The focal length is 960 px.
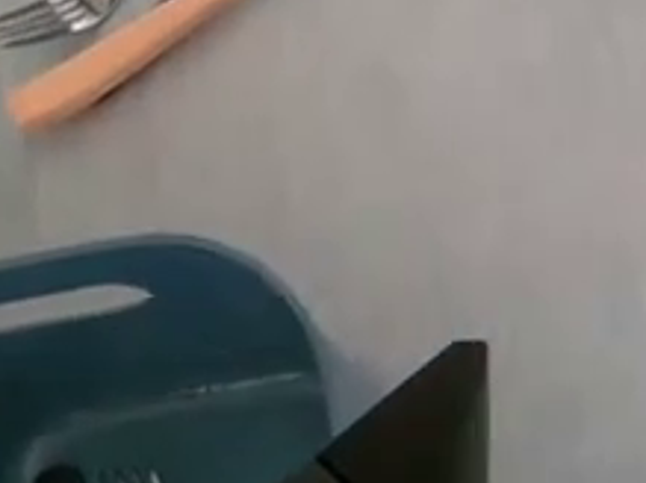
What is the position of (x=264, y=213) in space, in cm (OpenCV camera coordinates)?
(-2.1, -1.1, 38.0)

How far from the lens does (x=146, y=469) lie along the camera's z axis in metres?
0.363

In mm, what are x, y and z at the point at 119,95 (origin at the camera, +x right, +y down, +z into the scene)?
(-82, -61, 415)

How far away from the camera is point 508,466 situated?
32.7 cm

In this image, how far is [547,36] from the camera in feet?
1.169

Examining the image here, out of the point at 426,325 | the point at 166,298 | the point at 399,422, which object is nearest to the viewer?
the point at 399,422

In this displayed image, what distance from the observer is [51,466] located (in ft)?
1.223

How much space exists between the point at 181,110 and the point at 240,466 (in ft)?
0.480

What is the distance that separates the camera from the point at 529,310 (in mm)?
336

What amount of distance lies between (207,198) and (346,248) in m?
0.062

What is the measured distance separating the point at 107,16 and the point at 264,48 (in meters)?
0.074

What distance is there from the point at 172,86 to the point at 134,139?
27 millimetres

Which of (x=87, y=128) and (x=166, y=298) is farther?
(x=87, y=128)

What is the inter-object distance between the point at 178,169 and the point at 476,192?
0.123 metres

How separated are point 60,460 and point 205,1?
18.6cm

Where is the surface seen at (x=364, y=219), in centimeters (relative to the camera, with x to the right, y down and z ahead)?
(1.7, -0.9, 36.5)

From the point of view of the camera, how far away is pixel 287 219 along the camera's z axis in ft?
1.234

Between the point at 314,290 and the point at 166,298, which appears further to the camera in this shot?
the point at 314,290

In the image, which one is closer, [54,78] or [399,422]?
[399,422]

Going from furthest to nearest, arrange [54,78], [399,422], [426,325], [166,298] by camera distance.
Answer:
1. [54,78]
2. [426,325]
3. [166,298]
4. [399,422]

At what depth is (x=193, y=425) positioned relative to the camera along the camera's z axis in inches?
14.21

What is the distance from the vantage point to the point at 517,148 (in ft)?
1.149

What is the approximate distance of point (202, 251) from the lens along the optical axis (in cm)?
25.2
